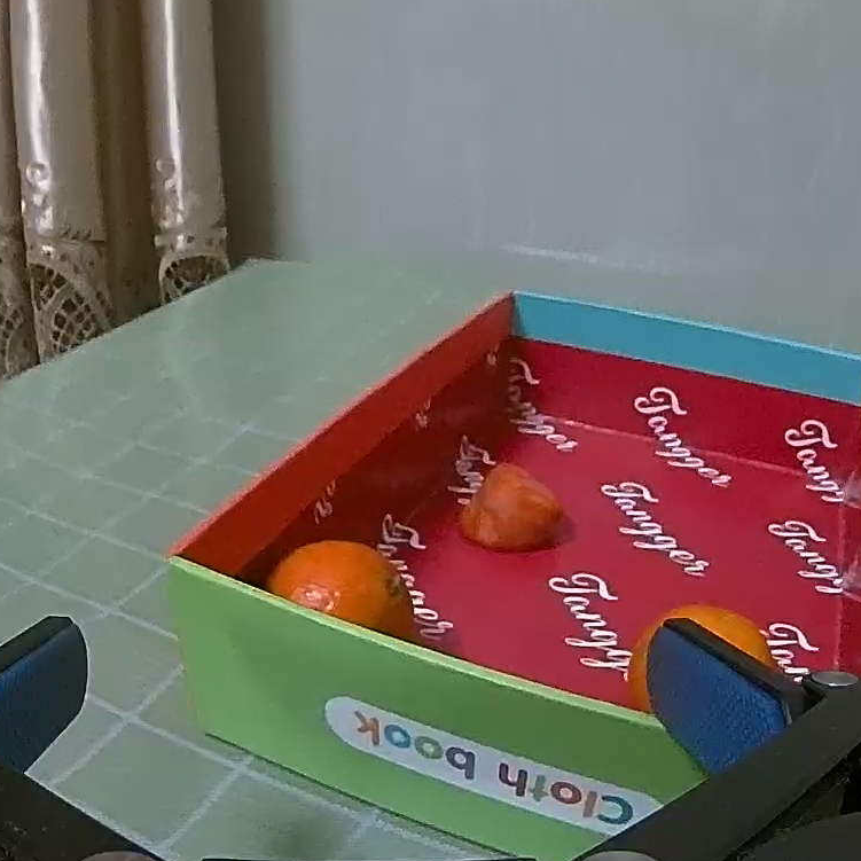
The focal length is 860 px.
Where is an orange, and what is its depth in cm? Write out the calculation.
Position in the image: (347, 581)
Edges: (282, 559), (411, 602)
Apparent span = √((411 - 282)² + (602 - 559)²) = 136 px
Actual span ≈ 3.5 cm
Distance = focal length · actual span / apparent span = 860 · 3.5 / 136 = 22.1 cm
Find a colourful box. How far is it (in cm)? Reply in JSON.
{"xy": [717, 468], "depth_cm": 33.7}
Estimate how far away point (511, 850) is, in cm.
17.3
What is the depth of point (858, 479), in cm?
28.4
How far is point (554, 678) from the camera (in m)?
0.231
